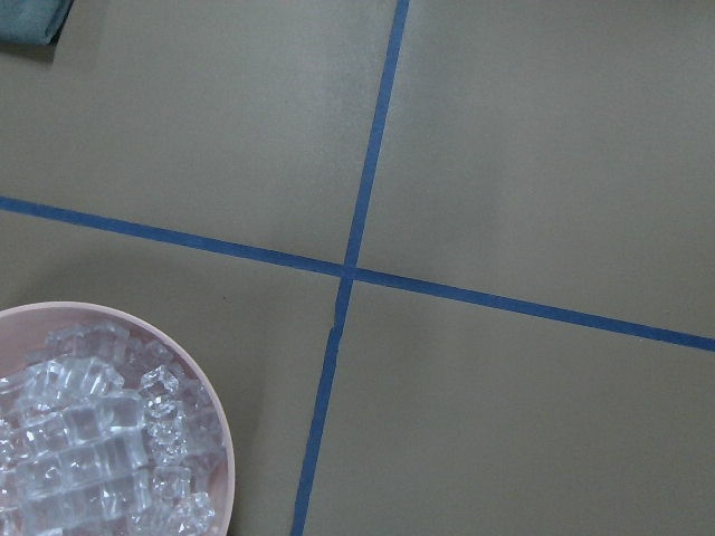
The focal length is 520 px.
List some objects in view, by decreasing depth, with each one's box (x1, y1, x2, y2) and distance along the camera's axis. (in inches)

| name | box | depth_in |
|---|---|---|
| clear ice cube | [144, 339, 173, 368] | 13.4 |
| clear ice cube | [140, 365, 179, 401] | 13.1 |
| clear ice cube | [84, 320, 130, 363] | 13.0 |
| clear ice cube | [145, 400, 184, 444] | 13.0 |
| clear ice cube | [46, 326, 87, 357] | 13.0 |
| clear ice cube | [184, 409, 223, 452] | 13.0 |
| clear ice cube | [152, 466, 191, 505] | 13.0 |
| clear ice cube | [0, 470, 19, 510] | 12.8 |
| clear ice cube | [97, 391, 144, 433] | 12.8 |
| clear ice cube | [95, 431, 149, 477] | 12.8 |
| clear ice cube | [103, 469, 151, 520] | 12.7 |
| clear ice cube | [64, 406, 101, 444] | 12.7 |
| clear ice cube | [58, 444, 103, 489] | 12.7 |
| clear ice cube | [17, 456, 63, 499] | 12.7 |
| clear ice cube | [60, 482, 105, 526] | 12.6 |
| clear ice cube | [21, 495, 72, 535] | 12.6 |
| pink bowl | [0, 302, 235, 536] | 12.4 |

